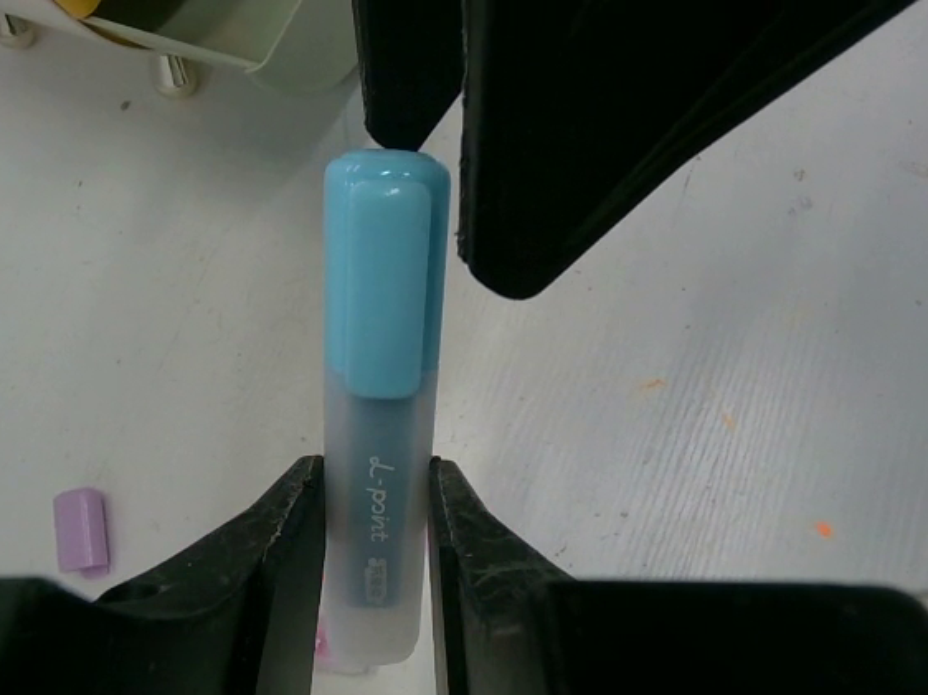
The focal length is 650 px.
Question: Could you tell me the width of the pen at x=387, y=197 (centimetres)?
Answer: 2.2 centimetres or so.

Question: Range to the pen at x=387, y=197 (centimetres)?
Answer: Its depth is about 11.2 centimetres.

